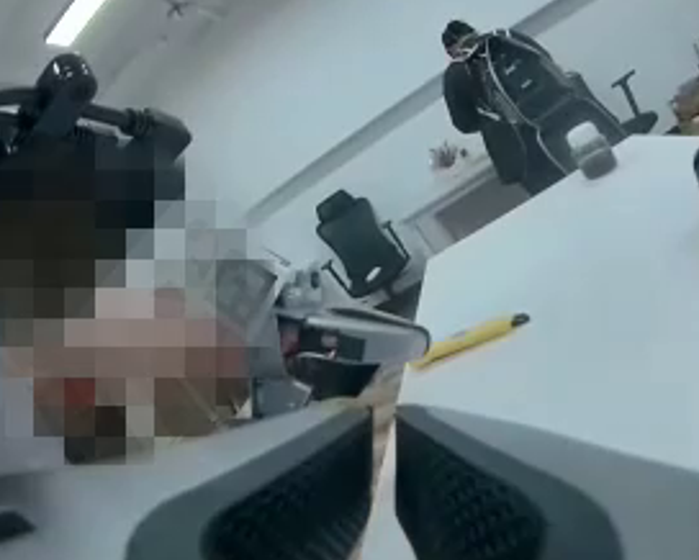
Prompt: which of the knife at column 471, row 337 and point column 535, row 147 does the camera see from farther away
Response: point column 535, row 147

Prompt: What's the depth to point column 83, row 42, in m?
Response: 2.187

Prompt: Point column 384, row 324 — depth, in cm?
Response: 32.5

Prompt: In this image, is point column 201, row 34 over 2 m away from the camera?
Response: yes

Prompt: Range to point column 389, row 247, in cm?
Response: 295.4

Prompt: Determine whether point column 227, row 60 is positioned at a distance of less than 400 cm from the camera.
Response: yes

